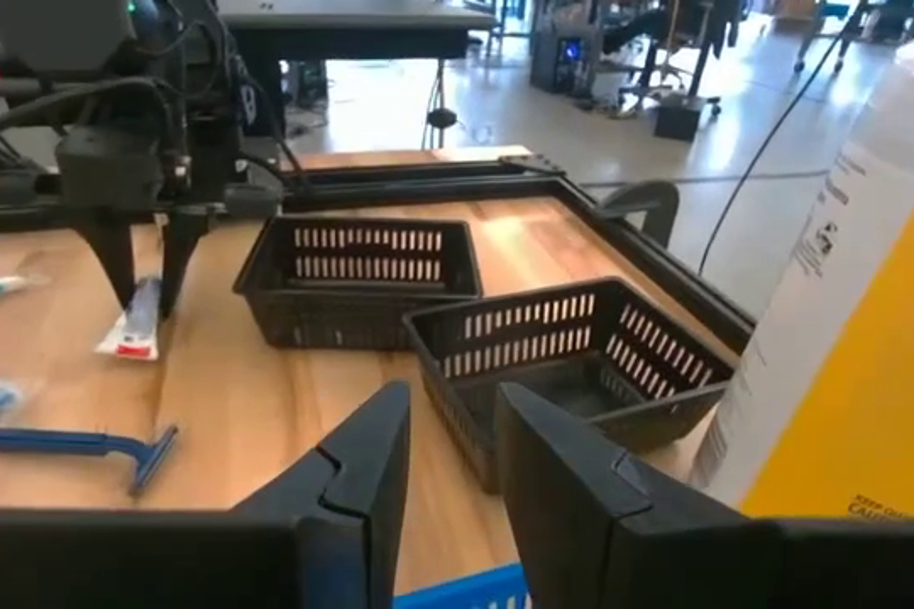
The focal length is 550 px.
Moving straight along its axis, the tool tip reaches the level of the canister near <855, 322> after 6.7 centimeters.
I need to move sideways to line up with the canister near <855, 322>, and the move is 13.3 centimeters to the right.
